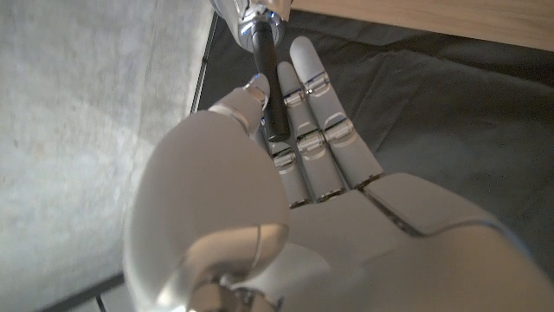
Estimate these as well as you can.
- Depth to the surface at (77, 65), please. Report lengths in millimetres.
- 680 millimetres
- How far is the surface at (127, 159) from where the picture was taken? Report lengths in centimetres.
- 95 centimetres
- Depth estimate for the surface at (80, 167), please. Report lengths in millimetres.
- 819 millimetres
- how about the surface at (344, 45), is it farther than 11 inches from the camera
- yes
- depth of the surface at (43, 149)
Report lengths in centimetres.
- 71 centimetres
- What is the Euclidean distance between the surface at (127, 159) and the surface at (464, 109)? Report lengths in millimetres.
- 1268 millimetres
